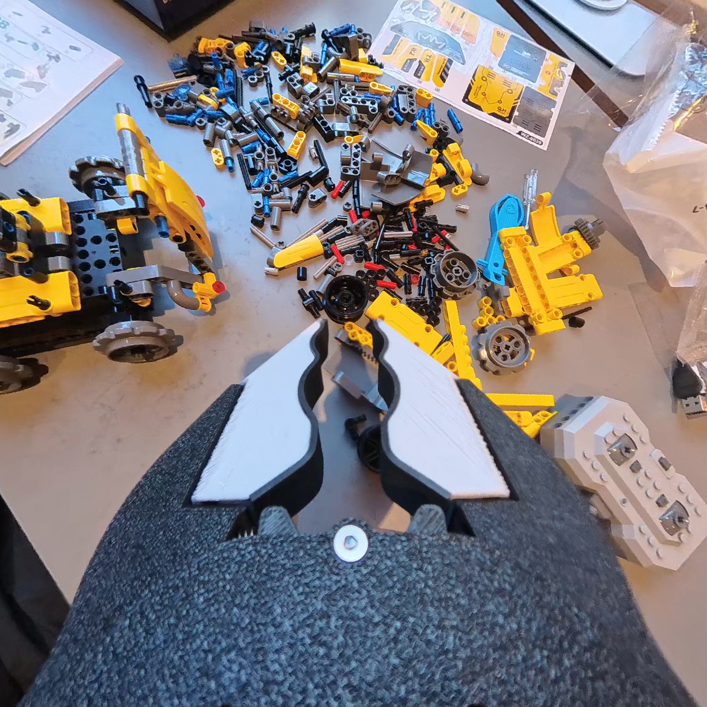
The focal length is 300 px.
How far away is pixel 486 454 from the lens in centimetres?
7.2

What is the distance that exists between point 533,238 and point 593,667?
0.939ft

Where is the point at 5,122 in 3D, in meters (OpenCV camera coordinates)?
(-0.256, -0.170, 0.218)

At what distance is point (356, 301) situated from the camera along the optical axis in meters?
0.215

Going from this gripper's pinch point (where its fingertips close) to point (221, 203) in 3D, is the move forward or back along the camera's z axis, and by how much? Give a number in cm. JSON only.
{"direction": "forward", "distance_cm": 7.5}

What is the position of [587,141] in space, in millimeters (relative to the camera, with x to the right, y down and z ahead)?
(229, -208, 290)

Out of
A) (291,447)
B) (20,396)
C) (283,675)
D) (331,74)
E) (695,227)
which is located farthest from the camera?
(331,74)

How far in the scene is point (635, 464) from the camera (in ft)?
0.603

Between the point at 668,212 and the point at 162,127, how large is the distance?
40.3 centimetres

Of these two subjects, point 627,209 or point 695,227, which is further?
point 627,209

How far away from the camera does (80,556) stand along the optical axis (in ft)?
0.557

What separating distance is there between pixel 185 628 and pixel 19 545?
32.3cm

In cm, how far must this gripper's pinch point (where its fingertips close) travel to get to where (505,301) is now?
14.5

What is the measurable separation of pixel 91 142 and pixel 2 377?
0.184 m

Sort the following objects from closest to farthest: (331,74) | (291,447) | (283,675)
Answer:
(283,675)
(291,447)
(331,74)

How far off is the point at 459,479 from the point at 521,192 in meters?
0.295

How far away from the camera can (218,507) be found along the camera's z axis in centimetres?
6.1

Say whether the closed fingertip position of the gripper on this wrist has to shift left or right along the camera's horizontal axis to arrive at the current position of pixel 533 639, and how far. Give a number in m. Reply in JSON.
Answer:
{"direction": "right", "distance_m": 0.026}

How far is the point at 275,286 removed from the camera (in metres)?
0.220

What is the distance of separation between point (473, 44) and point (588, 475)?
1.327 feet

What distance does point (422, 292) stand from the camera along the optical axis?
0.229 metres

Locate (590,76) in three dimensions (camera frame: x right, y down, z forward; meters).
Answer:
(0.249, -0.292, 0.312)

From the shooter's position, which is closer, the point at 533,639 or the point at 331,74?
the point at 533,639

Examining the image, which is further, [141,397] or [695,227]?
[695,227]

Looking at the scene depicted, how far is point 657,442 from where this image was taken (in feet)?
0.758

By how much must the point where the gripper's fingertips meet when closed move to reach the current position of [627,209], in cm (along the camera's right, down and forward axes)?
(24.2, -11.3, 10.9)

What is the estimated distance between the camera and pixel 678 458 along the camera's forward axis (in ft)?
0.756
